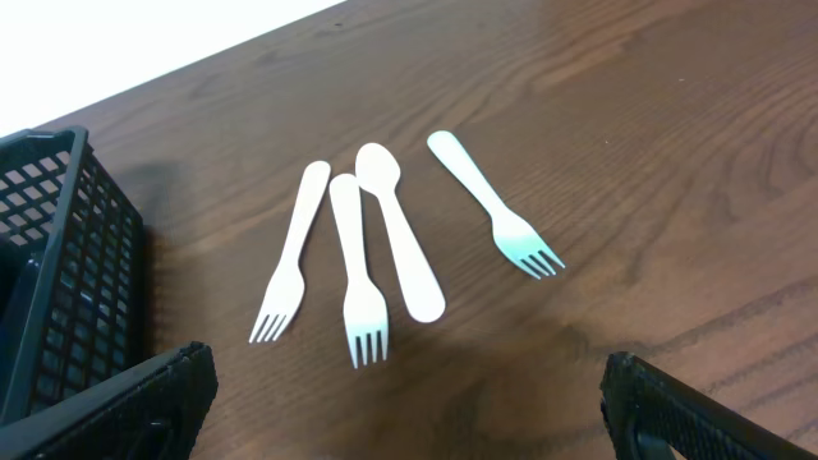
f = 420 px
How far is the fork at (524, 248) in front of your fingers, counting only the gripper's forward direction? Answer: Something like 15.6 cm.
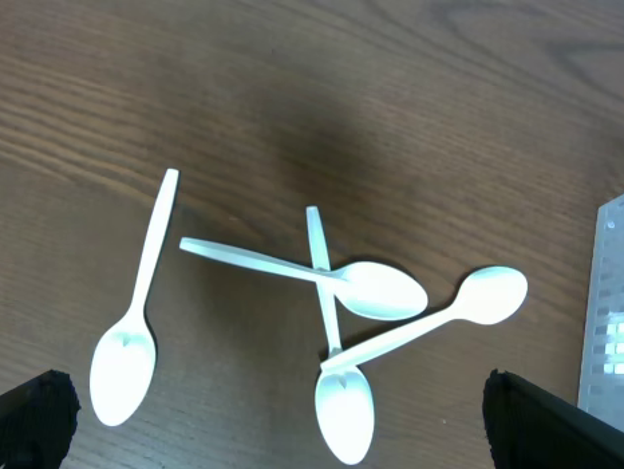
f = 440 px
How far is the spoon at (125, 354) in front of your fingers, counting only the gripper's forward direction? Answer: Something like 13.7 cm.
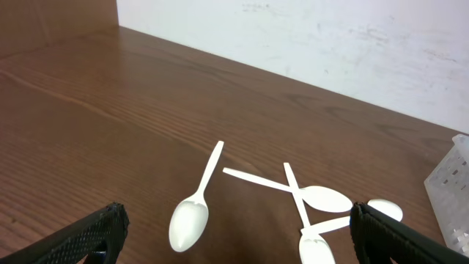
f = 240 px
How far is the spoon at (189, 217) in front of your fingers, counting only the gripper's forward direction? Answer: Something like 11.5 cm.
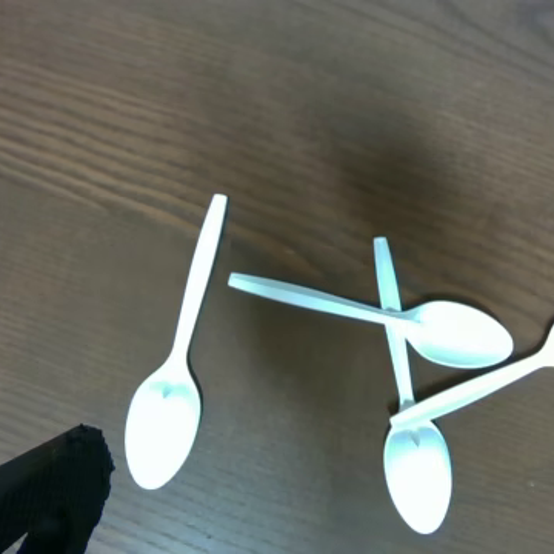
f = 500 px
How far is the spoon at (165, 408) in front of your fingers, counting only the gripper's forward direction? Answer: Something like 13.6 cm.
